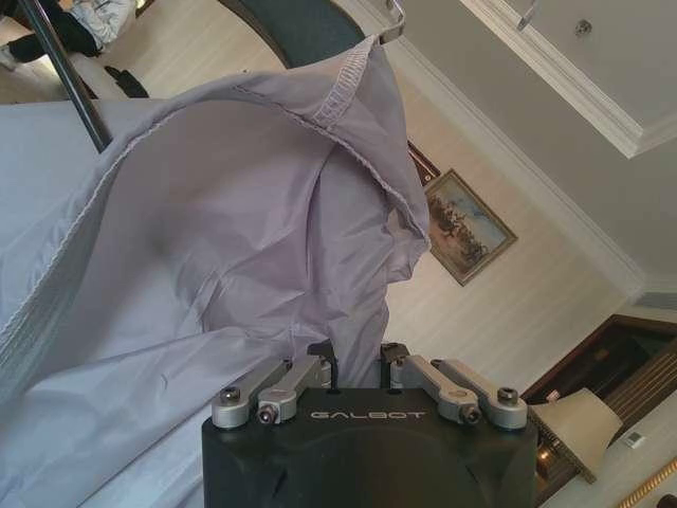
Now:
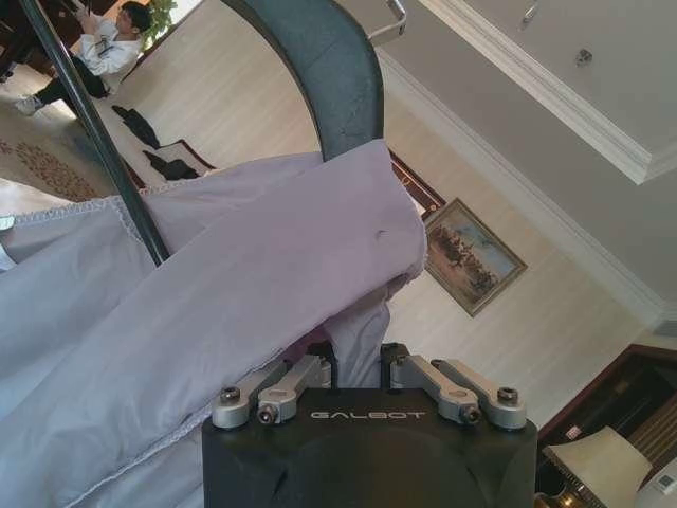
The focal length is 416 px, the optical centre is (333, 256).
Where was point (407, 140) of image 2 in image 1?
[404, 109]
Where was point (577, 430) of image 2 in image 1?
[557, 394]
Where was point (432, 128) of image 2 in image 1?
[429, 98]
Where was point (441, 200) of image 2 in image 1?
[436, 170]
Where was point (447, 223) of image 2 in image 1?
[441, 194]
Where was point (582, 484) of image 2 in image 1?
[557, 439]
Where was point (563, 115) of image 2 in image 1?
[560, 87]
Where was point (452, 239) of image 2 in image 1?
[445, 210]
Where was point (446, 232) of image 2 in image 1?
[440, 202]
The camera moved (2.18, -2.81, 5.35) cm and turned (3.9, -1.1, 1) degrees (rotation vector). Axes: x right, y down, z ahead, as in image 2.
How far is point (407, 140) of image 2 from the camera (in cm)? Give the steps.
In image 1: (404, 109)
Lens distortion: small
Without the rotation = (404, 109) rotated by (-3.9, 1.1, -1) degrees = (408, 138)
Disparity in y = 138 - 140 = -2 px, too small to triangulate
Depth ≈ 367.1 cm
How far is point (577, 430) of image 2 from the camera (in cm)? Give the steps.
In image 1: (557, 394)
Lens distortion: small
Without the rotation = (557, 394) rotated by (-3.9, 1.1, -1) degrees = (576, 424)
Disparity in y = 424 - 430 = -6 px, too small to triangulate
Depth ≈ 310.0 cm
